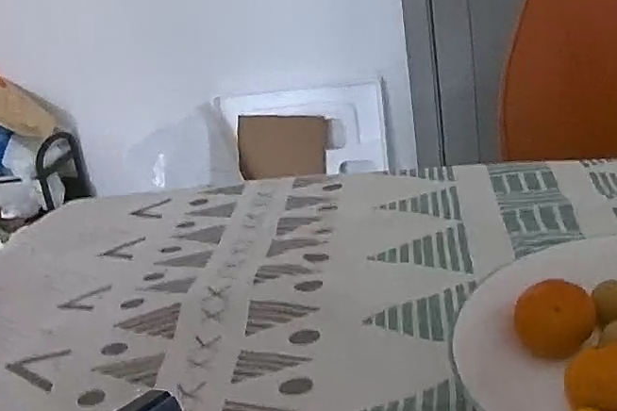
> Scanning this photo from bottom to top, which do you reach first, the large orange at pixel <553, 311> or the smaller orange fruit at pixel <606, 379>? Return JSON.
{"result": "the smaller orange fruit"}
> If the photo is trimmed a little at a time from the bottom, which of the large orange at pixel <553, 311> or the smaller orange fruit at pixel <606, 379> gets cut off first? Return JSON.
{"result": "the smaller orange fruit"}
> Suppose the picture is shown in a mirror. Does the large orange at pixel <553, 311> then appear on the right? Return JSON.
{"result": "no"}
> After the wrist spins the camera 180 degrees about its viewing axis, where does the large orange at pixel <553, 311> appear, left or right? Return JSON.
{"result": "left"}
